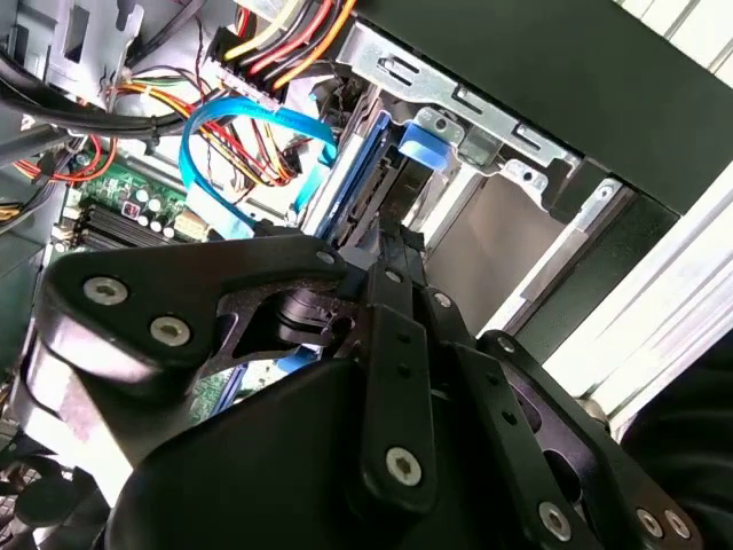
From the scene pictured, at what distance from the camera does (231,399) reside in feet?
1.292

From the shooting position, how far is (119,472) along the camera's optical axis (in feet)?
0.204

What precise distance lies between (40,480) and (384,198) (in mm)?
337

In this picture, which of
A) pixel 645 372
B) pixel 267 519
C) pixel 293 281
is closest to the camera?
pixel 267 519

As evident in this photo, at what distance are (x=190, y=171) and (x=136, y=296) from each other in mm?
67

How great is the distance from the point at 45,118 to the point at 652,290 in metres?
0.417

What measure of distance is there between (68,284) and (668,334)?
0.440 m

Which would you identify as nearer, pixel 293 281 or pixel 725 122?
pixel 293 281

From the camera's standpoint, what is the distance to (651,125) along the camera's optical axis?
13.3 centimetres

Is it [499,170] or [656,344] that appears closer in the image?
[499,170]

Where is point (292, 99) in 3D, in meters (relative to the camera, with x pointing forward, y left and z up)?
(0.288, 0.046, 0.111)

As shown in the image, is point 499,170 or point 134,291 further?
point 499,170

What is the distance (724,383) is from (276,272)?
16.68 inches

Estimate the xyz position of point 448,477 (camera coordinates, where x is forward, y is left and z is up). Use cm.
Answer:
(7.5, -1.4, -3.4)

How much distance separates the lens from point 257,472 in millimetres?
61

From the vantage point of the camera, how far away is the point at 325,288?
4.30 inches

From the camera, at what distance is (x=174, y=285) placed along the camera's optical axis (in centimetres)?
7.8

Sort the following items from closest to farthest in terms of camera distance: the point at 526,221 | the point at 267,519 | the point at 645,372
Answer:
1. the point at 267,519
2. the point at 526,221
3. the point at 645,372

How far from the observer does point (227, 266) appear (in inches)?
3.51

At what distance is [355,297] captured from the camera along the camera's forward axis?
0.115 metres

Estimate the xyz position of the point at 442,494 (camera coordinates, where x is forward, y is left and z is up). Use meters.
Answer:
(0.071, -0.012, -0.035)

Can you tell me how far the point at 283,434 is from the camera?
2.68 inches

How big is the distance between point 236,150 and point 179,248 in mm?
165
